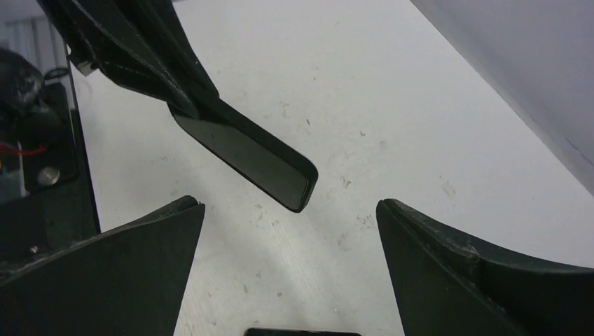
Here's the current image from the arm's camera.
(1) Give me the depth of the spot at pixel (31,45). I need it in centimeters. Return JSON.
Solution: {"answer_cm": 56.6}
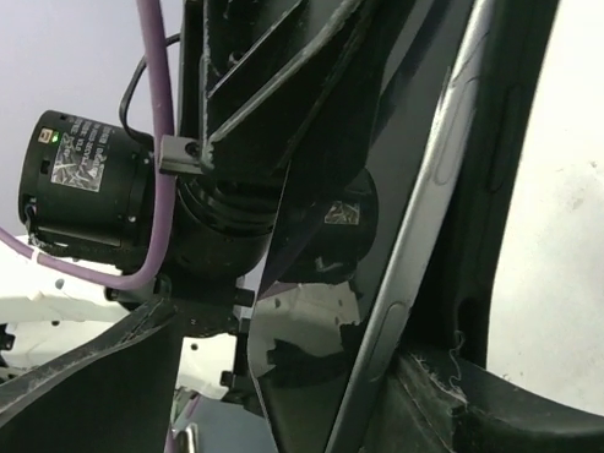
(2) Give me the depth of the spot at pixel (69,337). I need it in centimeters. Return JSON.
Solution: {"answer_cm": 43.7}
